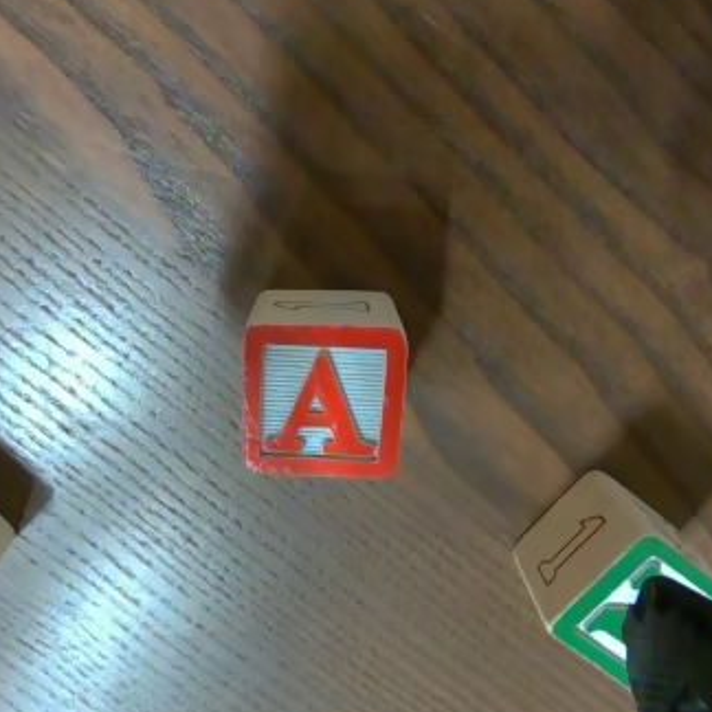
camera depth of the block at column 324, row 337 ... 129 mm.
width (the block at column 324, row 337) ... 29 mm.
